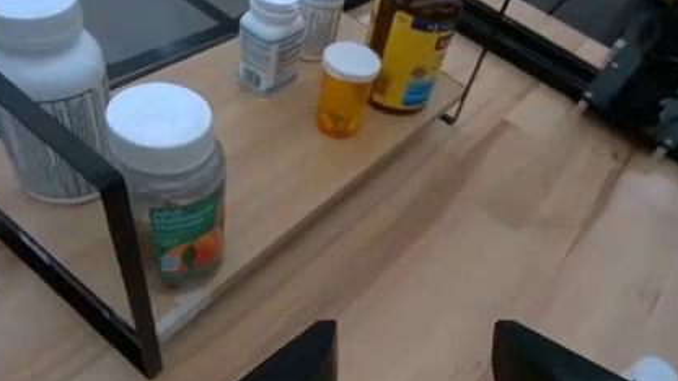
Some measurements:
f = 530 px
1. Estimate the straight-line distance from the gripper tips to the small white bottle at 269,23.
Around 15.0 in to the small white bottle at 269,23.
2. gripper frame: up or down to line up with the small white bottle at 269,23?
For pointing at the small white bottle at 269,23, the required vertical shift in the tool frame is up.
